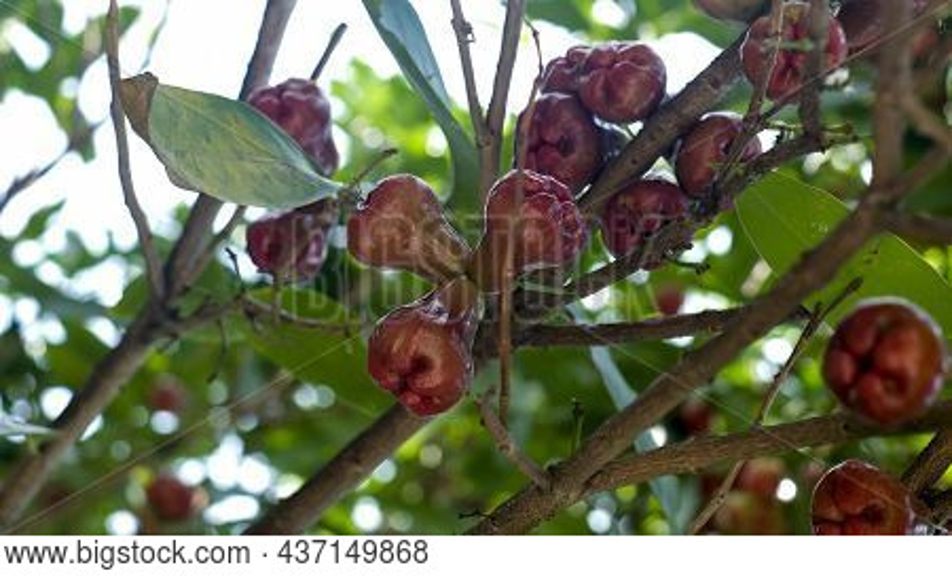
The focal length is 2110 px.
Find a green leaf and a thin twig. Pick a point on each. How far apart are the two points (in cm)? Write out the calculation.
Green leaf: at (644, 441), depth ≈ 104.1 cm
Thin twig: at (625, 331), depth ≈ 88.5 cm
Difference across the image ≈ 6.1 cm
Depth difference = 104.1 - 88.5 = 15.6 cm
Straight-line distance = √(difference across the image² + depth difference²) = √(6.1² + 15.6²) = 16.8 cm
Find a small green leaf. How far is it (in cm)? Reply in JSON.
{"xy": [223, 147], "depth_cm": 83.3}
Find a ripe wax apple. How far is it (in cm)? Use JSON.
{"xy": [428, 350], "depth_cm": 83.3}
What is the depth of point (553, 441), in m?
1.328
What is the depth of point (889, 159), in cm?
64.3
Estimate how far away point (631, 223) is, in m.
0.909
